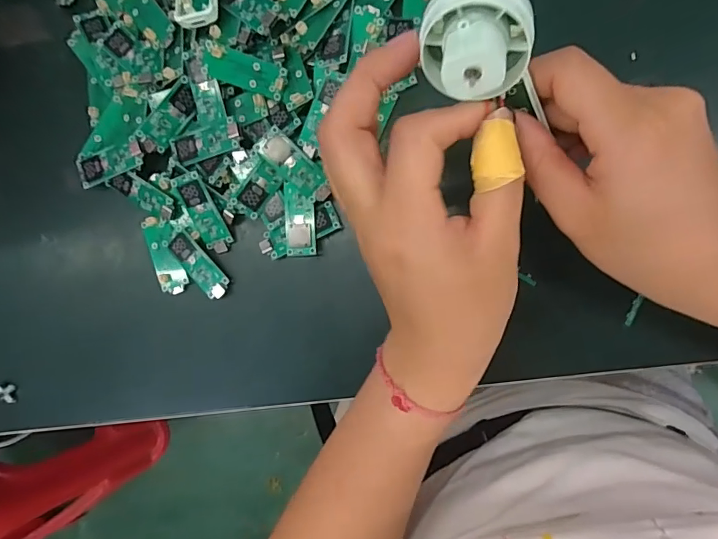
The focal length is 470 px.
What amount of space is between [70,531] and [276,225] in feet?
4.042

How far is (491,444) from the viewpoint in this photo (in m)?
0.321

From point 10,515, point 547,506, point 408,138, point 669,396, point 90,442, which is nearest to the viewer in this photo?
point 408,138

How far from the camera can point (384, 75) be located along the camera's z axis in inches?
6.61

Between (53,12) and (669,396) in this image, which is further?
(669,396)

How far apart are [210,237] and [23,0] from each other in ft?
0.654

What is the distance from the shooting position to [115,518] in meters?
1.211

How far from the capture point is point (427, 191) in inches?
6.55

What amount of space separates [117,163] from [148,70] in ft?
0.196

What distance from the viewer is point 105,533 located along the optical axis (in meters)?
1.213

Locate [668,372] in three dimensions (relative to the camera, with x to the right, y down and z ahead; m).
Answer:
(0.275, 0.091, 0.399)

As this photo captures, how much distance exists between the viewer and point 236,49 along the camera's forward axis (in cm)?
27.3

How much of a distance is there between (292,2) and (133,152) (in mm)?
130

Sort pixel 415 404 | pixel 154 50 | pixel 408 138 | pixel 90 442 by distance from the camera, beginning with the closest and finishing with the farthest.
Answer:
pixel 408 138 → pixel 415 404 → pixel 154 50 → pixel 90 442

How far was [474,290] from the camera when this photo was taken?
0.184 metres

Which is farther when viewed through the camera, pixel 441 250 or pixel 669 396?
pixel 669 396

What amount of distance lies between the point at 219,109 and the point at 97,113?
87 mm

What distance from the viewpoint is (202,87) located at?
0.285 metres

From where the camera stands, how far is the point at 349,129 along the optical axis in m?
0.170

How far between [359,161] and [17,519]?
997 millimetres

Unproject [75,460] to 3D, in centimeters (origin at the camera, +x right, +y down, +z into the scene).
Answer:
(-53.0, 35.8, 91.2)

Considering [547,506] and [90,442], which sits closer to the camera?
[547,506]

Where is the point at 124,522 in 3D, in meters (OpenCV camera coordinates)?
(-0.597, 0.645, 1.233)
